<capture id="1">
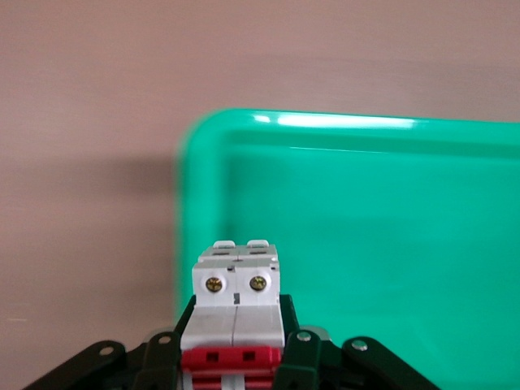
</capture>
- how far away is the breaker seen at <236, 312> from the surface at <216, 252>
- 37 millimetres
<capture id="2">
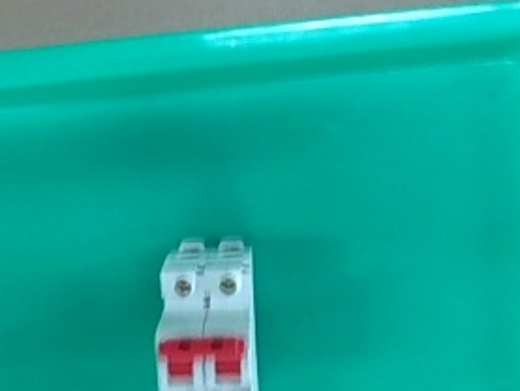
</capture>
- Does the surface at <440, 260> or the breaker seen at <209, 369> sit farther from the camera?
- the surface at <440, 260>
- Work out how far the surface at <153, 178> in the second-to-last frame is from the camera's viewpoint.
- 243 millimetres
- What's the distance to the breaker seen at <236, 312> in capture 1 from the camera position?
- 128 millimetres
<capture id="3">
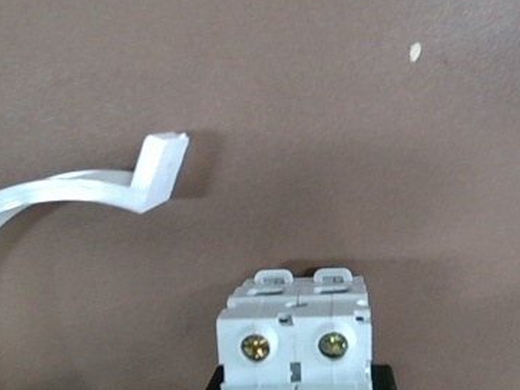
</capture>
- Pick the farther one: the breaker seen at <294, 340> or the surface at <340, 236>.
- the surface at <340, 236>
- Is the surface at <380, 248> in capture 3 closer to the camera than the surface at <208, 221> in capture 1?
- yep
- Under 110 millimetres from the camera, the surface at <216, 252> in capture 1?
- nope
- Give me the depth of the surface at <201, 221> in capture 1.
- 227 millimetres
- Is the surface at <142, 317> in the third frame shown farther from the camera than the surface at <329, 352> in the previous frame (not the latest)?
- nope
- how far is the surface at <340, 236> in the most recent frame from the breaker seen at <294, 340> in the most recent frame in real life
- 43 millimetres
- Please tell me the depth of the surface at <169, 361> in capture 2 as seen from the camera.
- 270 millimetres
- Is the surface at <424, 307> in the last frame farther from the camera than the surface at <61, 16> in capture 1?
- nope
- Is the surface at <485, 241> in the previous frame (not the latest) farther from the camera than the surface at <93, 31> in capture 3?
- yep
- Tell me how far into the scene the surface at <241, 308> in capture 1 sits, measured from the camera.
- 131 millimetres
